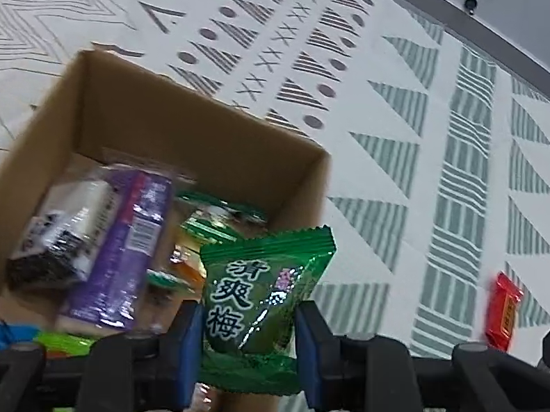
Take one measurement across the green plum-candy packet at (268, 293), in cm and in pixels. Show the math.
Physical size ≈ 4.6 cm
Edge pixels: (268, 235), (268, 393)
Size in the image = 393 - 235 = 158 px
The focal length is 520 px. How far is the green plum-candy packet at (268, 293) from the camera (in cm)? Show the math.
Distance = focal length * physical size / size in the image = 520 * 4.6 / 158 = 15.1 cm
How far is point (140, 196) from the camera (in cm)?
30.2
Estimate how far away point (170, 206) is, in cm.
31.2
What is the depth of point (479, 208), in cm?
45.8
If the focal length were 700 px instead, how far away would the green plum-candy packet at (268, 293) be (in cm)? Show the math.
Distance = focal length * physical size / size in the image = 700 * 4.6 / 158 = 20.4 cm
